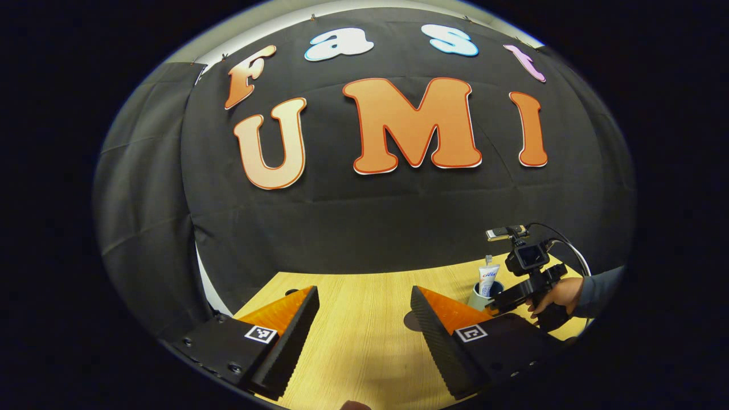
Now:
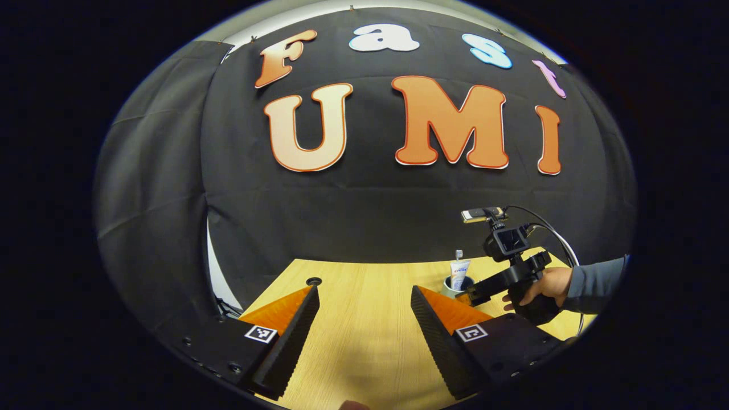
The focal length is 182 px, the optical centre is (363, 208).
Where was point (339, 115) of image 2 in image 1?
[296, 131]
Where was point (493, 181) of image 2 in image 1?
[467, 182]
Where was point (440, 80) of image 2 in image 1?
[395, 79]
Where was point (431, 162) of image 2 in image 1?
[392, 168]
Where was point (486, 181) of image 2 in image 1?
[459, 182]
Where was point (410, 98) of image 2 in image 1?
[362, 104]
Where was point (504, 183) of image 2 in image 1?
[480, 182]
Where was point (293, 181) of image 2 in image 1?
[265, 199]
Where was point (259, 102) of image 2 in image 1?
[230, 123]
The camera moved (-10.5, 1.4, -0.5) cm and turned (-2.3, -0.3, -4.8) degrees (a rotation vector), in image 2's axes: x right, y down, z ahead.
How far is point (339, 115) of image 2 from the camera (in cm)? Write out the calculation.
Same point in image 1: (296, 131)
Lens distortion: too large to triangulate
Estimated depth ≈ 48.6 cm
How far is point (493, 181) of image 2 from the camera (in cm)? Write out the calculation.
Same point in image 1: (467, 182)
Lens distortion: too large to triangulate
Estimated depth ≈ 49.5 cm
